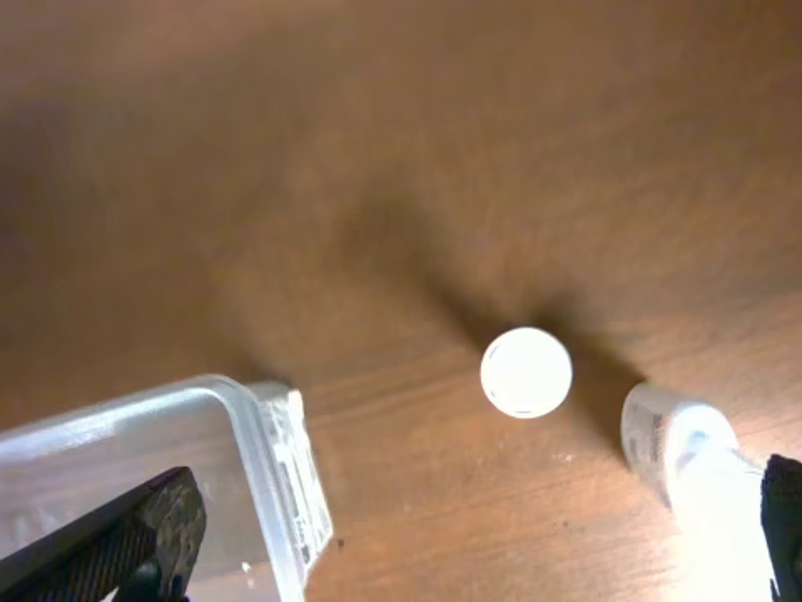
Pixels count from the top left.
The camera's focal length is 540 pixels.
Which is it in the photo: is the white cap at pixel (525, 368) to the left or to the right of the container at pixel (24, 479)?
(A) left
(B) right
(B)

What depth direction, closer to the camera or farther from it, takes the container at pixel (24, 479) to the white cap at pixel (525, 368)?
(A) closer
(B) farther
(A)

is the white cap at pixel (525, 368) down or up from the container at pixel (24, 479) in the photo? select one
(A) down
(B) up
(B)

